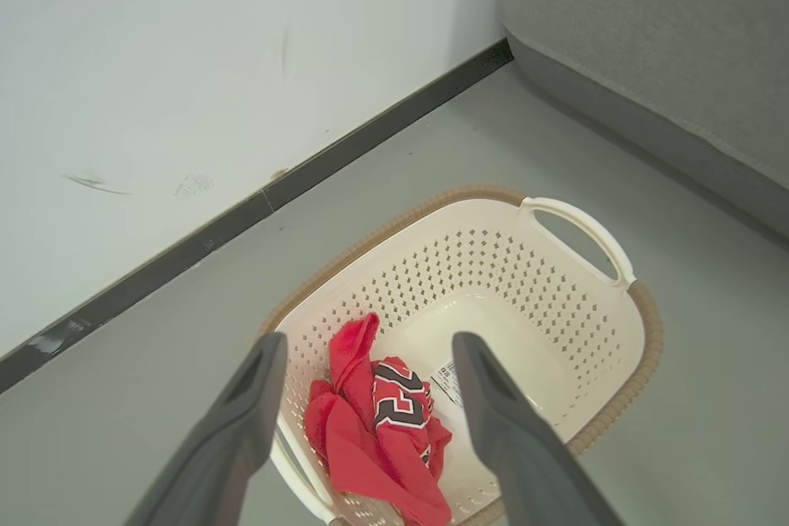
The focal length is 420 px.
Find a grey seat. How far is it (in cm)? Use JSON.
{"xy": [760, 82], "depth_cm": 35.1}
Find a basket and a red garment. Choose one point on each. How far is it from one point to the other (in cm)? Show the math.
Basket: at (464, 268), depth ≈ 47.9 cm
Red garment: at (376, 436), depth ≈ 35.8 cm
Difference in the image plane ≈ 17.9 cm
Depth difference = 47.9 - 35.8 = 12.1 cm
Distance = sqrt(difference in the image plane^2 + depth difference^2) = sqrt(17.9^2 + 12.1^2) = 21.6 cm
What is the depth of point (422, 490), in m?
0.296
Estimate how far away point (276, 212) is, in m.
0.639
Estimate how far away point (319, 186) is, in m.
0.651
